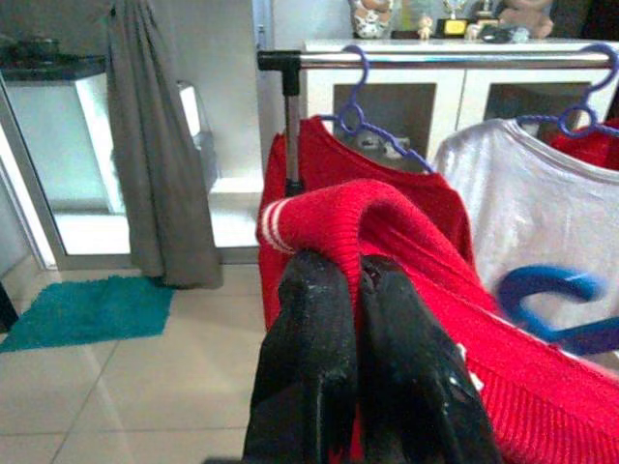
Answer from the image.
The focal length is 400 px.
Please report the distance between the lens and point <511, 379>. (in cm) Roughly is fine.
approx. 9 cm

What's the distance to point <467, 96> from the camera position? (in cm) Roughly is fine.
approx. 89 cm

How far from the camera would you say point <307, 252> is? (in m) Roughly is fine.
approx. 0.08 m

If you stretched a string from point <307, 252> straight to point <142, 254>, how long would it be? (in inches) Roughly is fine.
approx. 49 in

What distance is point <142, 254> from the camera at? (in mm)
approx. 1218 mm

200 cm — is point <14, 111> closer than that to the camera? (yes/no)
yes

